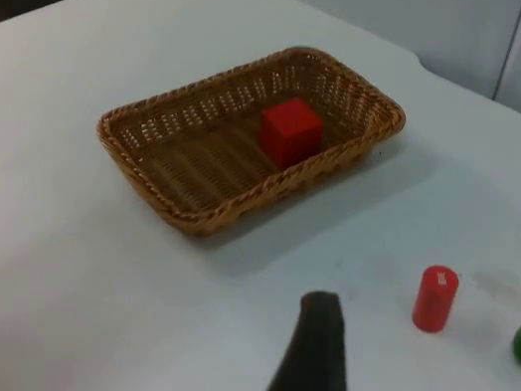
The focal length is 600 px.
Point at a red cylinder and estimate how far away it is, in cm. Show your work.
Pixel: (438, 286)
Endpoints: (419, 293), (452, 304)
Size in pixels = sqrt((452 - 419)^2 + (304 - 293)^2) = 35 px
Physical size ≈ 2.7 cm
Depth = focal length * physical size / size in pixels = 600 * 2.7 / 35 = 46.3 cm
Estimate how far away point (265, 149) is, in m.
0.676
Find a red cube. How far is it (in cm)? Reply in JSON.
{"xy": [290, 134], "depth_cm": 62.5}
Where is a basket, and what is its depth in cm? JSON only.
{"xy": [185, 142], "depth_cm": 69.3}
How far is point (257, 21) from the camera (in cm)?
94.6
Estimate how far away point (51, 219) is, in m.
0.613
